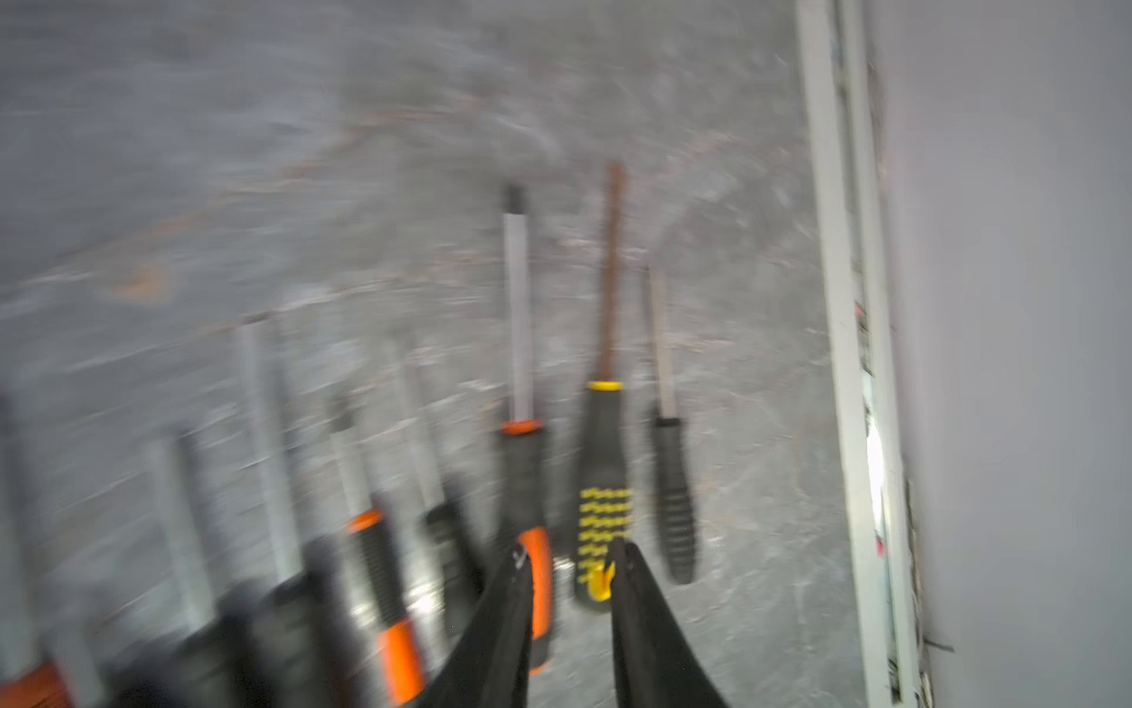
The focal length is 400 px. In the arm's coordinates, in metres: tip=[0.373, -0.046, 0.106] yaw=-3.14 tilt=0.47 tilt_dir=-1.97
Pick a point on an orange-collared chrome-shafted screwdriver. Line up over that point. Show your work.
Orange-collared chrome-shafted screwdriver: at (520, 441)
Where the gripper would land: (536, 468)
Error right in the image ≈ -0.006 m
Error up in the image ≈ 0.011 m
Image right, in the arm's axes = (cos(yaw), sin(yaw)) = (cos(-3.14), sin(-3.14)) = (-1.000, -0.002)
Image up, in the arm's axes = (-sin(yaw), cos(yaw)) = (0.002, -1.000)
Move = error right · image right + error up · image up = -0.006 · (-1.000, -0.002) + 0.011 · (0.002, -1.000) = (0.006, -0.011) m
Target = tip + move = (0.373, -0.046) + (0.006, -0.011) = (0.379, -0.057) m
Length of the move = √(0.006² + (-0.011)²) = 0.013 m
Lined up to begin with (within 0.02 m)? 0.013 < 0.02, so yes
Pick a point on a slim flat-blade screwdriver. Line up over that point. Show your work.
Slim flat-blade screwdriver: at (670, 482)
Where the gripper would land: (536, 468)
Error right in the image ≈ 0.067 m
Error up in the image ≈ -0.014 m
Image right, in the arm's axes = (cos(yaw), sin(yaw)) = (cos(-3.14), sin(-3.14)) = (-1.000, -0.002)
Image up, in the arm's axes = (-sin(yaw), cos(yaw)) = (0.002, -1.000)
Move = error right · image right + error up · image up = 0.067 · (-1.000, -0.002) + (-0.014) · (0.002, -1.000) = (-0.067, 0.014) m
Target = tip + move = (0.373, -0.046) + (-0.067, 0.014) = (0.306, -0.032) m
Length of the move = √((-0.067)² + 0.014²) = 0.068 m
Lined up to begin with (within 0.02 m)? 0.068 ≥ 0.02, so no
